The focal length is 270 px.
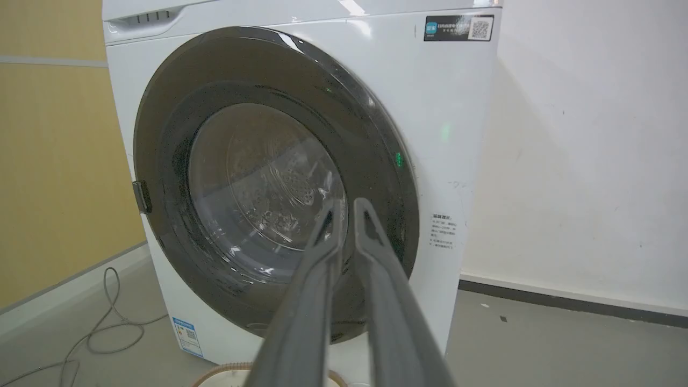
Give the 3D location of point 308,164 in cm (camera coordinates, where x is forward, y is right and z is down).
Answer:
(41.2, -5.3, -4.2)

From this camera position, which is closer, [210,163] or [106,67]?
[210,163]

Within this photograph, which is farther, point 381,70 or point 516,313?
point 516,313

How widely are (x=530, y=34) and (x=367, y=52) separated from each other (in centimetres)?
59.3

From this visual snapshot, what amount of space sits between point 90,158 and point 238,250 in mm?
783

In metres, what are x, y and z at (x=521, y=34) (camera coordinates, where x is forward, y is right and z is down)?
(0.639, 0.446, -0.393)

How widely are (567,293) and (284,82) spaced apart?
102.6 cm

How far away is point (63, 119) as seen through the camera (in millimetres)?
778

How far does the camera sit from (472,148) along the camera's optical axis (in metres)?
0.300

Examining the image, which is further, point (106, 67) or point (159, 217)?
point (106, 67)

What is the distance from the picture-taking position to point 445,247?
34.7cm

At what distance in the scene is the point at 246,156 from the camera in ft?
1.455

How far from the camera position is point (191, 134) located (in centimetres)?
42.1

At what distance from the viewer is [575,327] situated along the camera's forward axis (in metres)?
0.756

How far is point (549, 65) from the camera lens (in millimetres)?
642

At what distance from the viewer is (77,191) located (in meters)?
0.851

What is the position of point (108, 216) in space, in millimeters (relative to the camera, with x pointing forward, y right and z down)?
(960, -874, 94)

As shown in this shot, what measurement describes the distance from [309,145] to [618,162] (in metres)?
0.820

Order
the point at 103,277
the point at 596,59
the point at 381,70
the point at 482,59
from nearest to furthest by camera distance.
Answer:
the point at 482,59
the point at 381,70
the point at 596,59
the point at 103,277

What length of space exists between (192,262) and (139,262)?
0.863m

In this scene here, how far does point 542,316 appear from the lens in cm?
80.2

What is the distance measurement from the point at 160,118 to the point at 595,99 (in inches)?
37.53

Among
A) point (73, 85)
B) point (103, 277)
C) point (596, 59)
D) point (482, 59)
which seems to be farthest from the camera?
point (103, 277)
